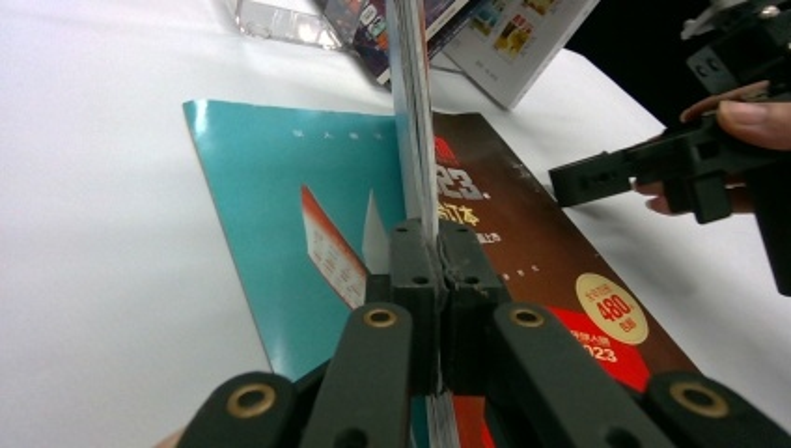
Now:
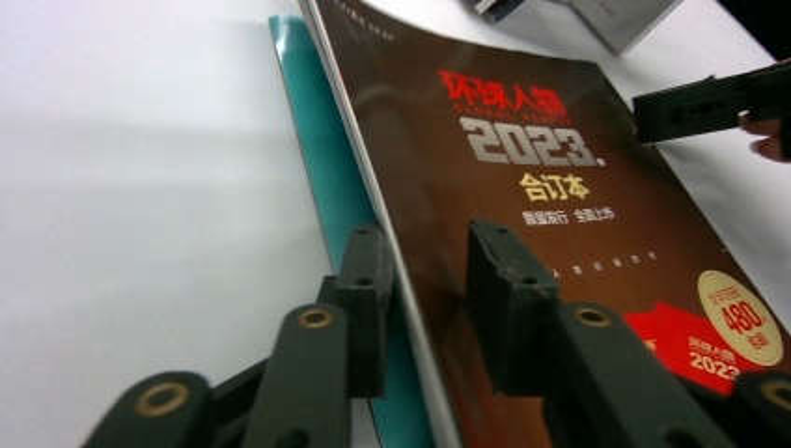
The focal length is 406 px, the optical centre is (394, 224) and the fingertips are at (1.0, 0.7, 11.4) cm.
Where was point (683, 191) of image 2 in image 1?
[560, 211]
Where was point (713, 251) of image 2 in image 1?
[588, 257]
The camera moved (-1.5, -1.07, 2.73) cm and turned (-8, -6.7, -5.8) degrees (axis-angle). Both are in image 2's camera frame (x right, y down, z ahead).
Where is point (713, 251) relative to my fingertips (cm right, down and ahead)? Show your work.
Match in image 1: (588, 257)
Lens distortion: small
Corrected for the turn = (588, 257) rotated by (8, 6.7, 5.8) degrees = (647, 224)
Shift in x = 647 - 713 = -66 px
Pixels from centre = 647 - 394 = 253 px
Depth = (focal length * move right - pixels from centre * move ahead) / shift = (406 * (-1.5) - 253 * 2.73) / (-66) = (-609 - 690.69) / (-66) = -1299.69 / (-66) = 19.7 cm
Right of the camera ≈ 15.7 cm
Down from the camera ≈ 1.3 cm
Offset = (right, down, depth) - fingertips = (15.7, 1.3, 19.7) - (1.0, 0.7, 11.4) = (14.7, 0.6, 8.3) cm
Is that point where the fingertips would close? no
